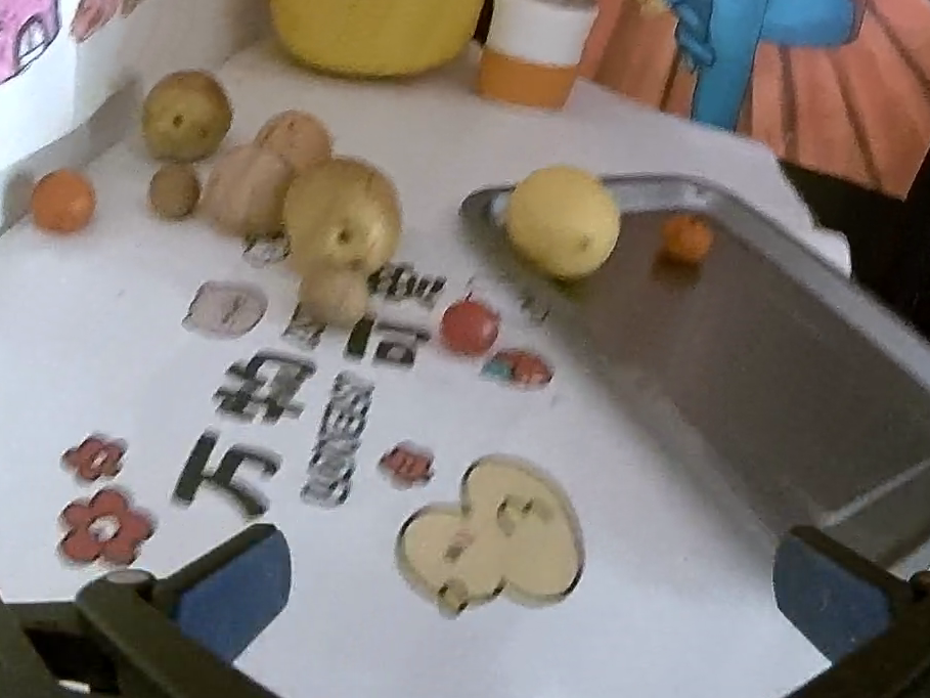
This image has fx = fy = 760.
Input: In a Ken Burns effect going from the white-and-orange cup to the small orange at x=685, y=237, does the view drift right or left?
Output: right
Input: Suppose a fan blew on the metal tray at x=793, y=376 from the side that faces away from the centre of the picture. Which way would it get pushed, right or left?
Output: left
Input: Which way should I push the white-and-orange cup to get it farther from the small orange at x=685, y=237: right or left, from the camera's view?
Output: left
Input: If the photo were flipped upside down, which of the small orange at x=685, y=237 or the white-and-orange cup would end up nearer the top edge?
Output: the small orange
